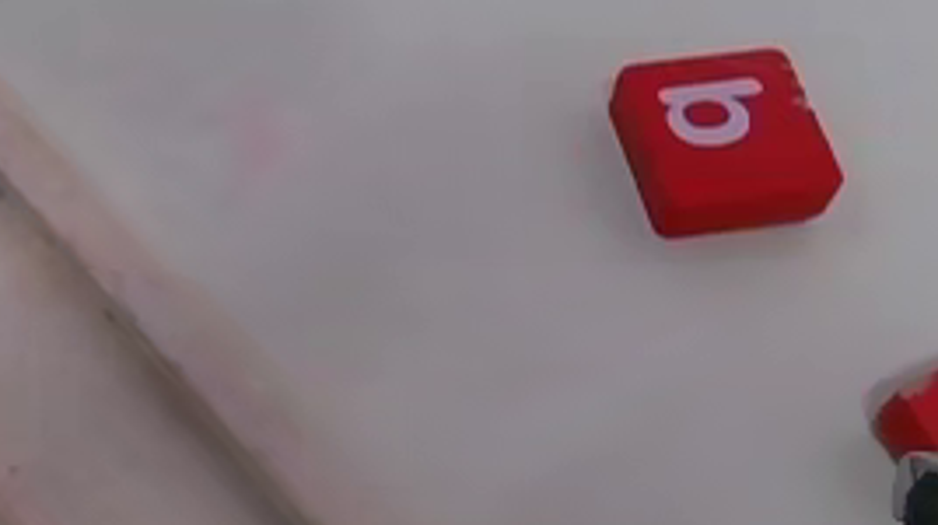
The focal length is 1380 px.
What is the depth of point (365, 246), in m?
0.219
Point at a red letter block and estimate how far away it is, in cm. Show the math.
Location: (726, 141)
Endpoints: (628, 155), (819, 131)
Apparent span = √((819 − 628)² + (155 − 131)²) = 193 px
Physical span ≈ 3.2 cm
Depth = focal length × physical span ÷ apparent span = 1380 × 3.2 ÷ 193 = 22.9 cm
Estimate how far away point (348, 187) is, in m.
0.225
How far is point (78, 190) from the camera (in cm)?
21.9
